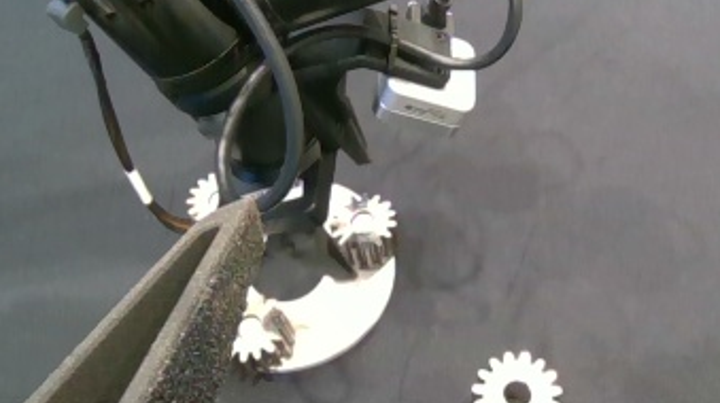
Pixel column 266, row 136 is 14.7 centimetres above the table.
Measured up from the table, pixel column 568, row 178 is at 0.0 centimetres.
